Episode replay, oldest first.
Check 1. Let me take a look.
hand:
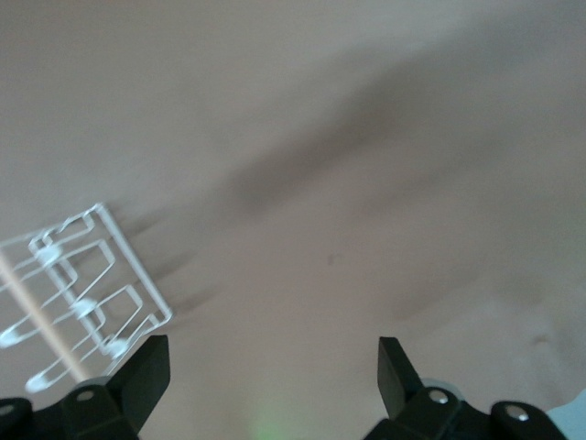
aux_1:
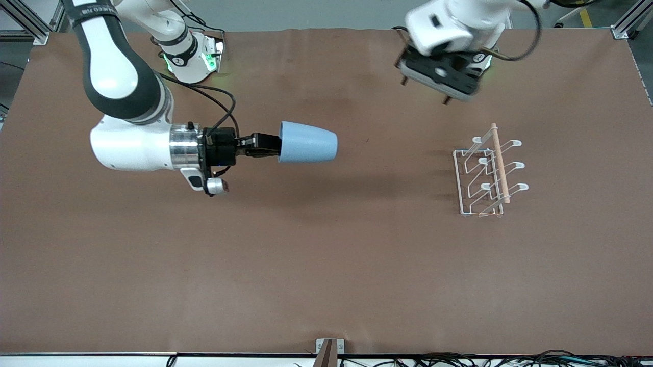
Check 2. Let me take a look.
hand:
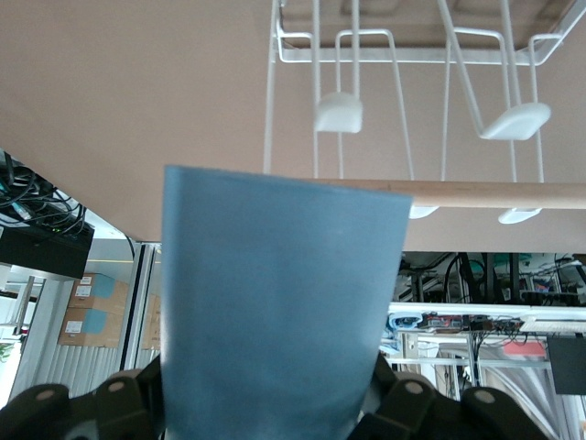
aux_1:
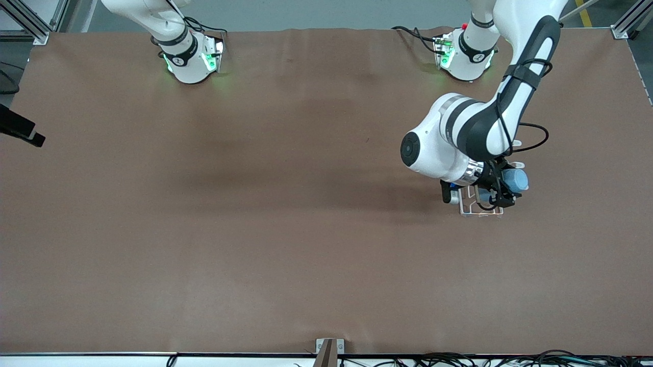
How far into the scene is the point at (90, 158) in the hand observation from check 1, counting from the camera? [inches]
22.6 inches.
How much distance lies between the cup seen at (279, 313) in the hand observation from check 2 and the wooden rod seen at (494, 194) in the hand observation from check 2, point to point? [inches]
5.8 inches.
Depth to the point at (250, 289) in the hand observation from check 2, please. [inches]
3.6 inches.
